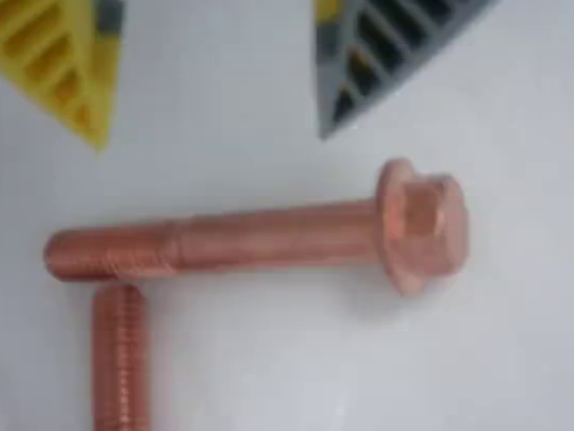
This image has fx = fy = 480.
**Question:** please estimate depth for the spot at pixel x=178, y=243
**Answer:** 154mm.

**Question:** what is distance of the spot at pixel x=163, y=320 to the camera
**Answer:** 173mm.

**Question:** At what distance from the camera does the spot at pixel x=102, y=409 appear?
**Answer:** 166mm.

**Question:** At what distance from the camera does the spot at pixel x=165, y=405 appear?
**Answer:** 177mm.

**Question:** Checking: how far is the spot at pixel x=113, y=376 from my camera right now?
**Answer:** 165mm.

**Question:** Find out if the spot at pixel x=138, y=409 is farther than 360mm from the camera
True or false?
**Answer:** False.

**Question:** depth of the spot at pixel x=141, y=330
**Answer:** 168mm.

